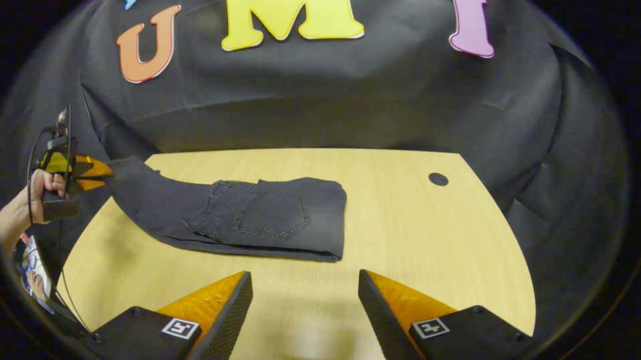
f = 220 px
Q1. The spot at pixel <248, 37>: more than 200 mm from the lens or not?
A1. yep

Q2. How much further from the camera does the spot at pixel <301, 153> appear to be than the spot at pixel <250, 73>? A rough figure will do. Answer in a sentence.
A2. Taking the spot at pixel <250, 73> as the reference, the spot at pixel <301, 153> is farther away by 133 mm.

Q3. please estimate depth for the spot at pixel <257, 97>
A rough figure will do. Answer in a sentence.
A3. Seen from the camera, the spot at pixel <257, 97> lies at a depth of 543 mm.

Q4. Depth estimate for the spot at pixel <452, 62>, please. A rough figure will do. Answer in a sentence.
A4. From the viewpoint of this photo, the spot at pixel <452, 62> is 405 mm away.

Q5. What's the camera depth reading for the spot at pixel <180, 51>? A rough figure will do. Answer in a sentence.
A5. The spot at pixel <180, 51> lies at roughly 440 mm from the camera.

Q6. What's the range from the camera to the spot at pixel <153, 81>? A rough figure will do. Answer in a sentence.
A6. From the viewpoint of this photo, the spot at pixel <153, 81> is 499 mm away.

